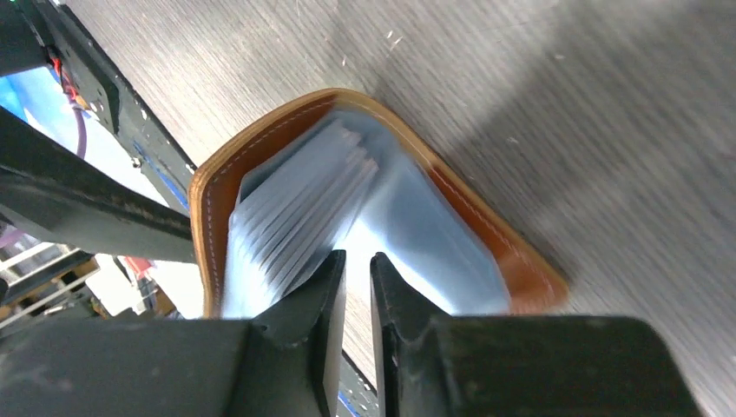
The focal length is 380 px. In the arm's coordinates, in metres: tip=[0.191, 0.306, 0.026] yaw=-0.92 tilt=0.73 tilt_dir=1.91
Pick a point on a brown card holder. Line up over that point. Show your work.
Brown card holder: at (537, 287)
Where the gripper would land: (384, 234)
Gap right in the picture ≈ 0.063 m
Gap up in the picture ≈ 0.016 m (measured in the arm's xy plane; from this camera angle, the point appears below the landing spot)
Picture right, in the arm's axes = (cos(yaw), sin(yaw)) = (cos(-0.92), sin(-0.92)) = (0.606, -0.796)
Picture up, in the arm's axes = (-sin(yaw), cos(yaw)) = (0.796, 0.606)
Move = gap right × picture right + gap up × picture up = 0.063 × (0.606, -0.796) + 0.016 × (0.796, 0.606) = (0.051, -0.040) m
Target = tip + move = (0.191, 0.306) + (0.051, -0.040) = (0.242, 0.266) m
Distance to move = √(0.051² + (-0.040)²) = 0.065 m
Already lined up (within 0.02 m)? 0.065 ≥ 0.02, so no
